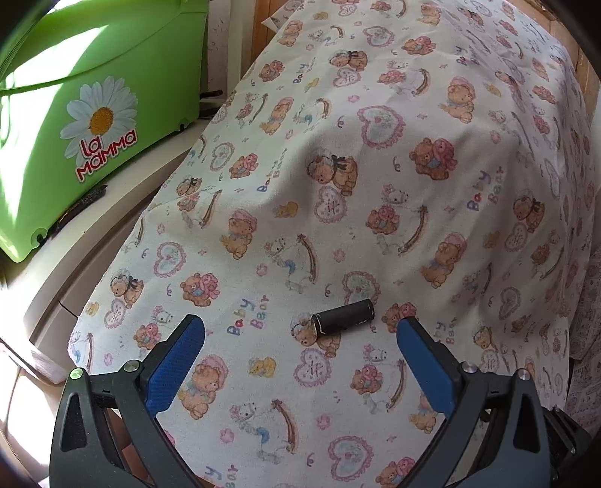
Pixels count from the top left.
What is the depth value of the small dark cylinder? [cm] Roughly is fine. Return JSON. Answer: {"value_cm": 16}
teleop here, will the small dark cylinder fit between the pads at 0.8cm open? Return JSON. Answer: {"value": false}
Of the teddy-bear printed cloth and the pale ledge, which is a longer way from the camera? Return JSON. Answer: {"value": "pale ledge"}
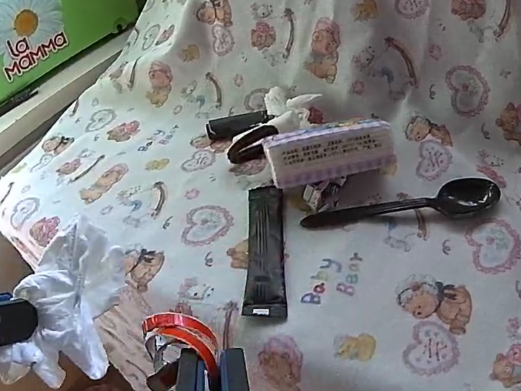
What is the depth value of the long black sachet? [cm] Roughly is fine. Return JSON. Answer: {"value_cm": 23}
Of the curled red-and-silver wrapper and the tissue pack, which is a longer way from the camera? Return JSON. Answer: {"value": "tissue pack"}
